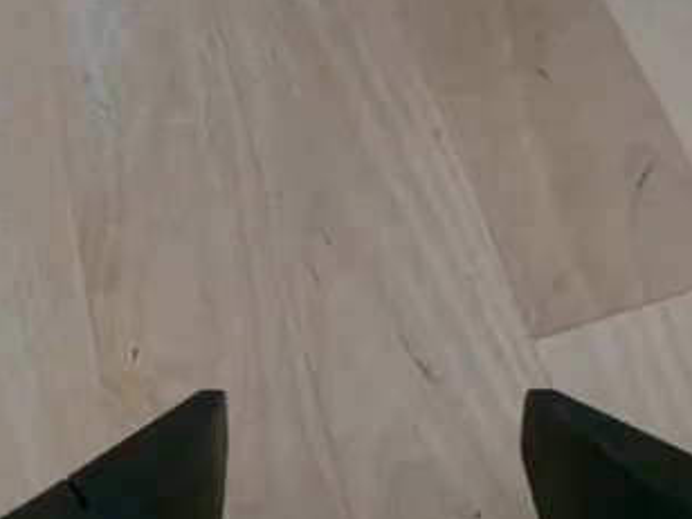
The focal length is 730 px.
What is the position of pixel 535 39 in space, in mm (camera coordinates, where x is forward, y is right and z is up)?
(184, 46, 54)

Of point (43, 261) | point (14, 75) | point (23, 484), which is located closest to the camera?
point (23, 484)

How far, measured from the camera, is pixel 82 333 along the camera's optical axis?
0.537ft

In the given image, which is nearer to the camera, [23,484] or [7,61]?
[23,484]

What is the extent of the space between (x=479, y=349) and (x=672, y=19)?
9.7 centimetres

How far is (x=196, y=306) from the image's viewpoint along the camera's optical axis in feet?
0.54

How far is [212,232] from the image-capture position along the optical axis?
17.1 cm

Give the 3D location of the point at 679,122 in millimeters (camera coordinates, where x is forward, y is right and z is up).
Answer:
(172, 76, 31)

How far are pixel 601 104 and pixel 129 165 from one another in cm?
11.5

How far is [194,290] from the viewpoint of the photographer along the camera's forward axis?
6.52 inches

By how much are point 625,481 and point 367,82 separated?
0.13 m

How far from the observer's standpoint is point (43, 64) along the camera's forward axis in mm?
196

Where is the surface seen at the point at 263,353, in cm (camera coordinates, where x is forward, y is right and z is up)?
(15.8, -1.8, -2.1)

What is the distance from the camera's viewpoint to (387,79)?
0.602 feet

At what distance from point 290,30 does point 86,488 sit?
148 mm

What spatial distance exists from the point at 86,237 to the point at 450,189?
88 millimetres

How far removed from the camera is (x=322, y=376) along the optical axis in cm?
15.5

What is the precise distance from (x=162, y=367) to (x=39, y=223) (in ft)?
0.17

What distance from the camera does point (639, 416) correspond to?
0.15 metres

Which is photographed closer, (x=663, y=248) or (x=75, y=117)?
(x=663, y=248)

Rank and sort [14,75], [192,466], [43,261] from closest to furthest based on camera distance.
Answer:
[192,466] < [43,261] < [14,75]

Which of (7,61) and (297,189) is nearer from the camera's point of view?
(297,189)

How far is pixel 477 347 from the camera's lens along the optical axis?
6.10 inches
